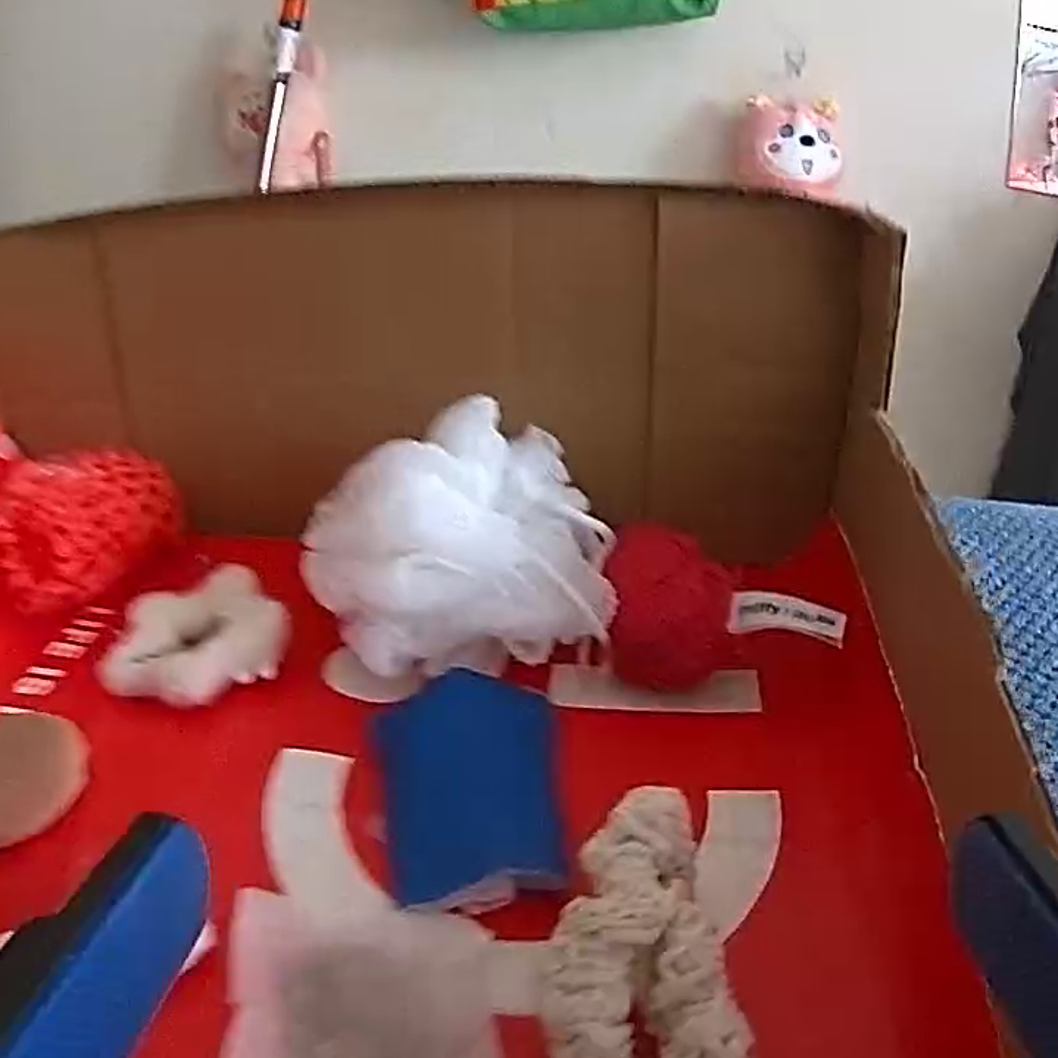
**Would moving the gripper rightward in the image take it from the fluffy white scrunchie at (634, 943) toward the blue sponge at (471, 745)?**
no

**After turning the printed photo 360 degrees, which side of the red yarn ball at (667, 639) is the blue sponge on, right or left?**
left

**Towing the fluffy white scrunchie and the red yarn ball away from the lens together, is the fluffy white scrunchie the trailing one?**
yes

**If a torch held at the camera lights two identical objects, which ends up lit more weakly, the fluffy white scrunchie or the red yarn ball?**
the red yarn ball

